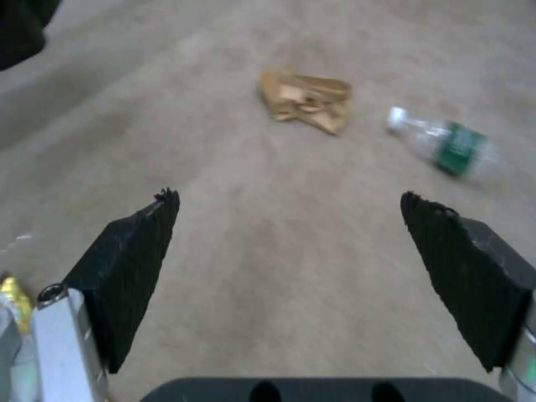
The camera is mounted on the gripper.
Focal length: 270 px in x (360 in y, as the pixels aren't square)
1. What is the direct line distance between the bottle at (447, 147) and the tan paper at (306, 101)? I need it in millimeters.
Close to 249 millimeters.
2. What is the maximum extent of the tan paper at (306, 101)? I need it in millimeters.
About 166 millimeters, I think.
